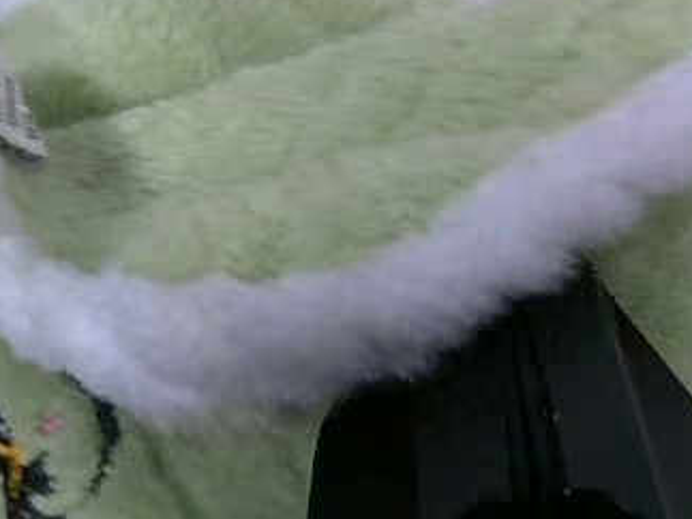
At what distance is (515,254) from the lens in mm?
65

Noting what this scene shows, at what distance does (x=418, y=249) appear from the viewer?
2.53 inches

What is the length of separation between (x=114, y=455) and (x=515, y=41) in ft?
0.204

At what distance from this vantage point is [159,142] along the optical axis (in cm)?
10.7

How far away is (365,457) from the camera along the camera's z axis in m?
0.063

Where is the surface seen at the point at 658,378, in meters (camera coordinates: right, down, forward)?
(0.024, 0.009, 0.065)

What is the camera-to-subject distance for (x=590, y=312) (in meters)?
0.065

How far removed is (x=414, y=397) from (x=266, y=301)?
1.3 cm

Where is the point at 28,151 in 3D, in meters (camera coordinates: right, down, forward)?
(-0.039, -0.014, 0.107)

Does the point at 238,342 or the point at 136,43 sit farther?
the point at 136,43

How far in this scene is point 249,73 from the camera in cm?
11.2

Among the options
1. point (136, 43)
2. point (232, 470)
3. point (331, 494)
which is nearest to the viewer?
point (331, 494)

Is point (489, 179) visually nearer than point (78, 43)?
Yes

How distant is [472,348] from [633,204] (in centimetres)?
1.8

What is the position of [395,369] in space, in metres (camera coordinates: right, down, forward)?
(0.004, 0.008, 0.064)

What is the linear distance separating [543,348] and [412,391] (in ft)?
0.034

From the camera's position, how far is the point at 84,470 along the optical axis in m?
0.095

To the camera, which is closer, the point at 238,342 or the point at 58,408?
the point at 238,342

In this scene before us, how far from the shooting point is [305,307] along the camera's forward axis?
64 millimetres

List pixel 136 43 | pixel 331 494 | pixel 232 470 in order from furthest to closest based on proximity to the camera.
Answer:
pixel 136 43
pixel 232 470
pixel 331 494

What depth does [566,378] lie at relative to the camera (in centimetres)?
6.3

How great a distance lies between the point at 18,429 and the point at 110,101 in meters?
0.045
